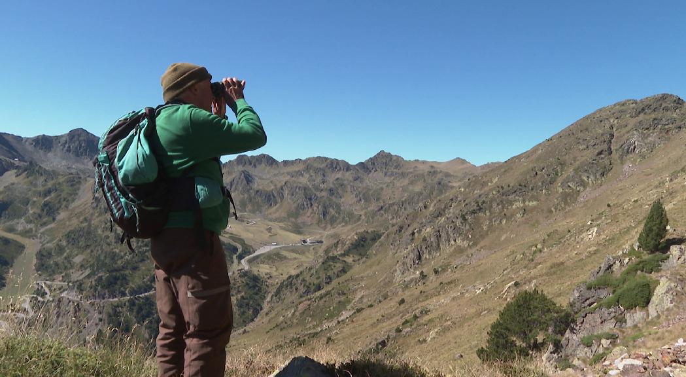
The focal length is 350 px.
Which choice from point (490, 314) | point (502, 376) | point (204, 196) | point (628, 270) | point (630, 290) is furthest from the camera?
point (490, 314)

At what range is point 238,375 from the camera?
5457 mm

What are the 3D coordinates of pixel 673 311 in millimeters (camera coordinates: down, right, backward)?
(6747, 18112, -19391)

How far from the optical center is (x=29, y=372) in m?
3.92

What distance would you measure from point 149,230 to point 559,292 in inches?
1922

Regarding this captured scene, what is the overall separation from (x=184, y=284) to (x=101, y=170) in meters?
1.38

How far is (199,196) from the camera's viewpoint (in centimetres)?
318

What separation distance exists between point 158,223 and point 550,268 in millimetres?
61189

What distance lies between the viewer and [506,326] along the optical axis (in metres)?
32.8

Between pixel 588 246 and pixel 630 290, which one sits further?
pixel 588 246

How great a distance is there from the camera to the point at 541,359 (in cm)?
625

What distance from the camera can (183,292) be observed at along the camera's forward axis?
3283mm

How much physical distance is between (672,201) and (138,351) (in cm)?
6281

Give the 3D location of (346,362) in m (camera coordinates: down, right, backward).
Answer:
(2.66, 0.05, -5.43)

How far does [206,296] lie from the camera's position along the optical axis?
325 centimetres

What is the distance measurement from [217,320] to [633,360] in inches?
298

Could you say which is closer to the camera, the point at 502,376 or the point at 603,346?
the point at 502,376

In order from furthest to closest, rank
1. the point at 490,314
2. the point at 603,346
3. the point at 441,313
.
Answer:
the point at 441,313, the point at 490,314, the point at 603,346

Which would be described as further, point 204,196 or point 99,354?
point 99,354

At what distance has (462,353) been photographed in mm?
37531

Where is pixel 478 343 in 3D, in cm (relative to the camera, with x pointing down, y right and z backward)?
(1751, 1526, -3994)

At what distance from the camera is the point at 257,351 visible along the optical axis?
689 centimetres

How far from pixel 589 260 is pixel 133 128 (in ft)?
187
